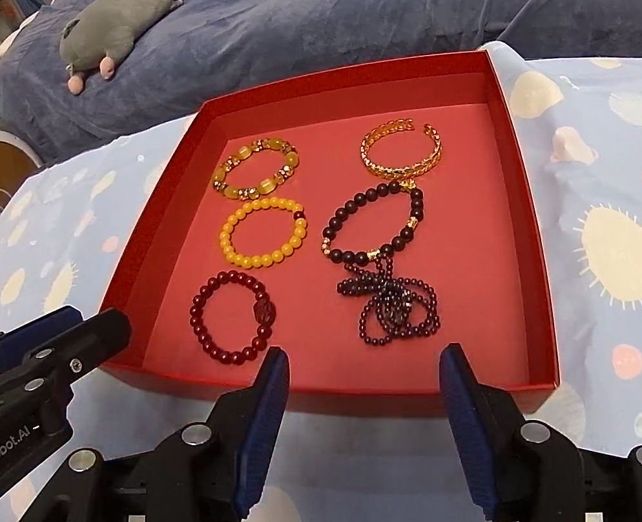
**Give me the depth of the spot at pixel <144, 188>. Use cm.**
Looks like 37 cm.

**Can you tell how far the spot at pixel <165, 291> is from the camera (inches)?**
Its depth is about 11 in.

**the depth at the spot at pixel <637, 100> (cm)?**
It's 23 cm away.

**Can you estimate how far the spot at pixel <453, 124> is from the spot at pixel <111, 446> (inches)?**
Estimated: 13 in.

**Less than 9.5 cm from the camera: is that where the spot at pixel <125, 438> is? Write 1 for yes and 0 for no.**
0

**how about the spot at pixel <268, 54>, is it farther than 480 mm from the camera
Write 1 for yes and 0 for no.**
1

